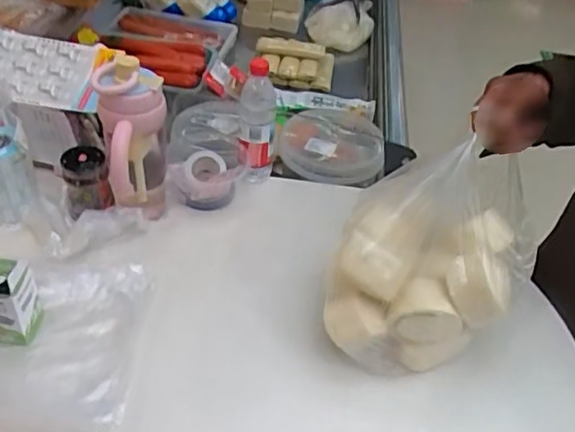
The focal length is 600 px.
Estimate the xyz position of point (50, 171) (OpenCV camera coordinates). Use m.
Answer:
(-0.419, -0.079, 1.084)

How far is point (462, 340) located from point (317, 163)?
0.53 meters

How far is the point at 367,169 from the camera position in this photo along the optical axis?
1.17 metres

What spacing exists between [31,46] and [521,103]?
0.82 meters

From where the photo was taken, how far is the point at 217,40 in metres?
2.00

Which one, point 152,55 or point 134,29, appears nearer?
point 152,55

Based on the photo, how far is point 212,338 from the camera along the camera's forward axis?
0.87 m

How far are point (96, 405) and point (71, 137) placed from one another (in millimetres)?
476

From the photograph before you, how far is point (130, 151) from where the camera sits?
936 millimetres

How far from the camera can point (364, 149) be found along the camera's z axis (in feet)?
4.17

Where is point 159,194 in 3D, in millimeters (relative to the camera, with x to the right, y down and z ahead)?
(-215, -37, 1027)

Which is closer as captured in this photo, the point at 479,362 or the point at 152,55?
the point at 479,362

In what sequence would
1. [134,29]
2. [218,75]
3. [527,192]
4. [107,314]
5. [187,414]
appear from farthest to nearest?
[134,29] > [218,75] > [527,192] > [107,314] > [187,414]

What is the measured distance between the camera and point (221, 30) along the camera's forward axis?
2.03 m

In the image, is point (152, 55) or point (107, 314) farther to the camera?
point (152, 55)

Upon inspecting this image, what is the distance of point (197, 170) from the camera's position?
107.3 centimetres

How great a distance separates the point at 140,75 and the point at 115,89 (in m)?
0.04

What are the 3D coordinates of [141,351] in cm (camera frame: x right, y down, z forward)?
(-19.7, 18.3, 82.6)

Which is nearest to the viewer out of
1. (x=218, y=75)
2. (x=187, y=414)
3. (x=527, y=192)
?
(x=187, y=414)

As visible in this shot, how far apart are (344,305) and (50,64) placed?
0.65m

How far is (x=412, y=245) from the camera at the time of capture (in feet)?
2.74

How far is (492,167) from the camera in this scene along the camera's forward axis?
797 millimetres

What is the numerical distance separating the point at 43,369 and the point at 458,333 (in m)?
0.54
